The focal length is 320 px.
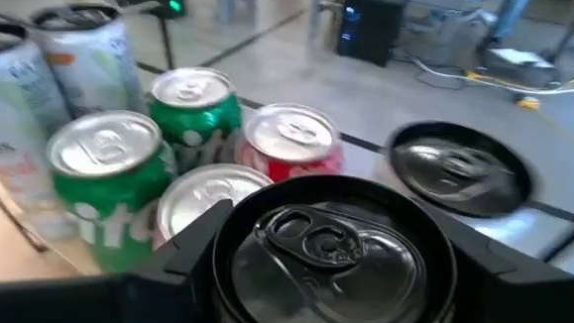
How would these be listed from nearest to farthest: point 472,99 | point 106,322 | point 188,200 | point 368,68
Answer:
point 106,322, point 188,200, point 472,99, point 368,68

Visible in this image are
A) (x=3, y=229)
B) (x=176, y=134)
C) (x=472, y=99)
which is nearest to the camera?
(x=176, y=134)

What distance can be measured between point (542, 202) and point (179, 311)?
2.021 meters

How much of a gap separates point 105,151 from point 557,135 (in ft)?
8.603

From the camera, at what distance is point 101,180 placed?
0.156 metres

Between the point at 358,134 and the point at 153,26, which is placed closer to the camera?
the point at 358,134

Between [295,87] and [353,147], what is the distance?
2.470 feet

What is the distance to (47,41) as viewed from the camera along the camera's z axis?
199 mm

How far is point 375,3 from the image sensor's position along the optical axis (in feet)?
8.356

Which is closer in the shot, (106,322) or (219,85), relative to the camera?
(106,322)

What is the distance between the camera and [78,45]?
0.203 metres

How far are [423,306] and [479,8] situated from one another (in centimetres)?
329.7

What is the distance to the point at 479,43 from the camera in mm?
2919

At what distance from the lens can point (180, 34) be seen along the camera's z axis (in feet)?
9.720

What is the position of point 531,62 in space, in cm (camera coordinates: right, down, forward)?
(189.0, -76.2, 250.0)

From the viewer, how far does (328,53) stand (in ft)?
9.254

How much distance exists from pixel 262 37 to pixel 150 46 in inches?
39.09

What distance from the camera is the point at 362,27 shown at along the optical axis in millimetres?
2677

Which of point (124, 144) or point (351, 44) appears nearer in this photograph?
point (124, 144)

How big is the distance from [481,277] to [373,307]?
2.3 cm

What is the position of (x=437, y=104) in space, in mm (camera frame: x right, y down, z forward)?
(1043, -395, 2248)

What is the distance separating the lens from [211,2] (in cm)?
359.0

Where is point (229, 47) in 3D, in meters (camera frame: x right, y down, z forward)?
(-0.498, -0.991, 2.810)
